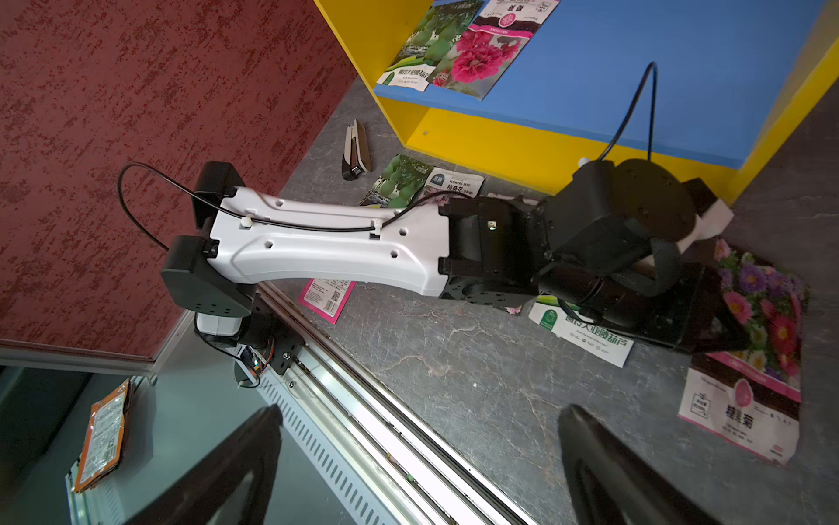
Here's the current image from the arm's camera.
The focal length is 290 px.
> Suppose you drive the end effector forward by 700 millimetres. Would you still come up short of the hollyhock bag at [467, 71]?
nope
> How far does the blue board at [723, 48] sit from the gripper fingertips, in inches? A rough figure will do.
17
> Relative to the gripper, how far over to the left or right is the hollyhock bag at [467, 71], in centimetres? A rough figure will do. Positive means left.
-7
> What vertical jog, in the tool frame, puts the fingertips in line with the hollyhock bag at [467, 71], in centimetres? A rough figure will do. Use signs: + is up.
12
